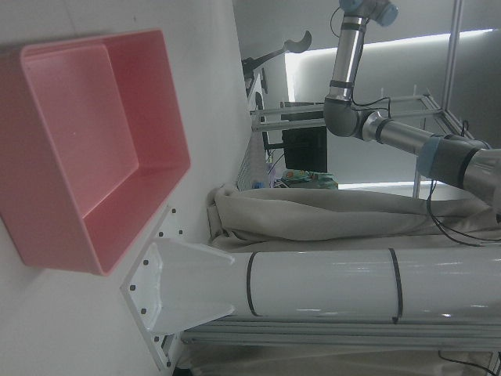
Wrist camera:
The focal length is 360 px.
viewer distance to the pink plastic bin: 54.6 cm.
